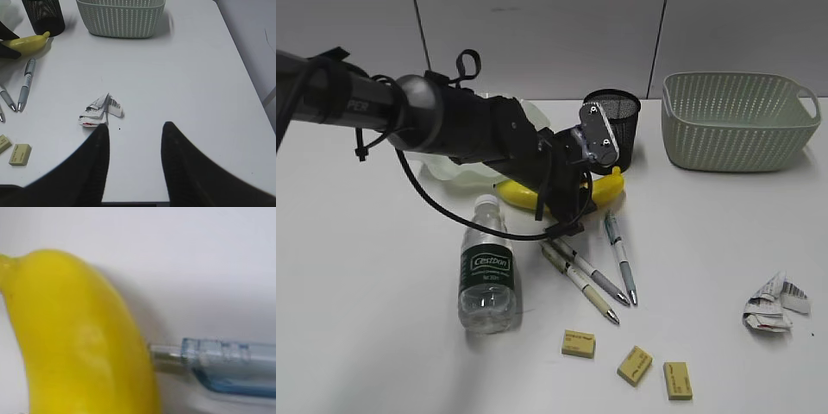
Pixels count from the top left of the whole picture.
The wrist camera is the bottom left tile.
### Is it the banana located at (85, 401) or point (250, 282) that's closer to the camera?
The banana located at (85, 401)

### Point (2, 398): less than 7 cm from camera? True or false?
False

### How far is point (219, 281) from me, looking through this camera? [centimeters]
14.6 cm

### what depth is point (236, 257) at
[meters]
0.147 m

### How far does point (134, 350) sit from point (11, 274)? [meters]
0.045 m

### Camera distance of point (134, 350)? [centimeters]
10.9 cm

